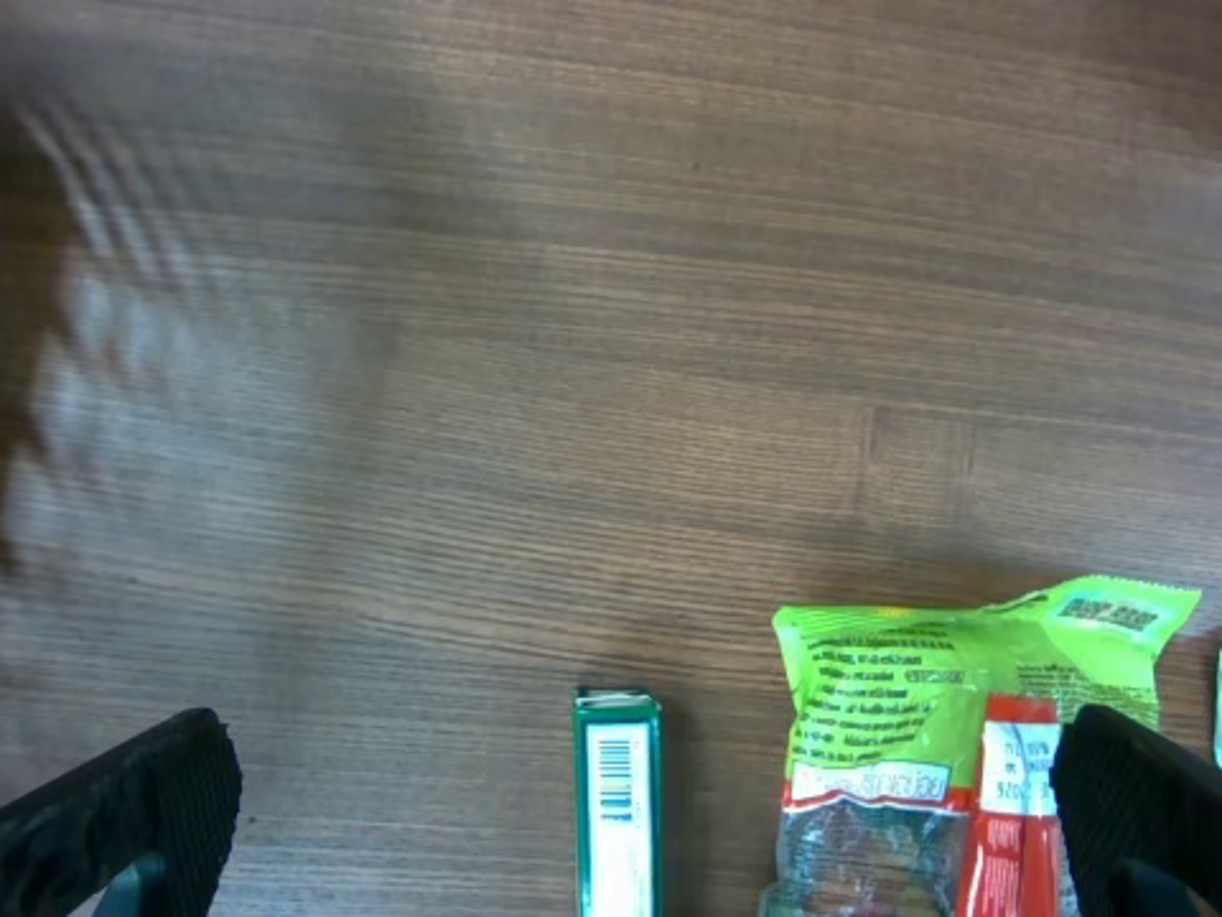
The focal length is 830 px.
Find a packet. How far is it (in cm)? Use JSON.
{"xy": [894, 671], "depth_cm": 24.0}
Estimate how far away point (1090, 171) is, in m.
0.308
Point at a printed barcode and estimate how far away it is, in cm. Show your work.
Position in the image: (612, 775)
Opposite edges: (613, 739), (613, 821)
Size in pixels = 821 − 739 = 82 px
Real size ≈ 2.2 cm
Distance = focal length × real size ÷ size in pixels = 830 × 2.2 ÷ 82 = 22.3 cm
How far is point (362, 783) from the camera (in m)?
0.256
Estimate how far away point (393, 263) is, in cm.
27.7
